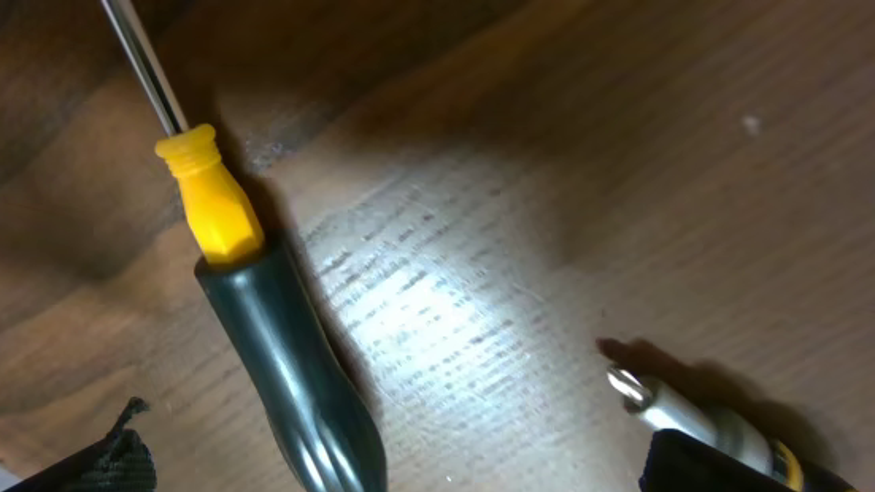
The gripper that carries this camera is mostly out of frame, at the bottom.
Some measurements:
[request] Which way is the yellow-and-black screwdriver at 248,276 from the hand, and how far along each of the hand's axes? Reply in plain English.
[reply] 0.026 metres left, 0.033 metres up and 0.014 metres forward to reach the yellow-and-black screwdriver at 248,276.
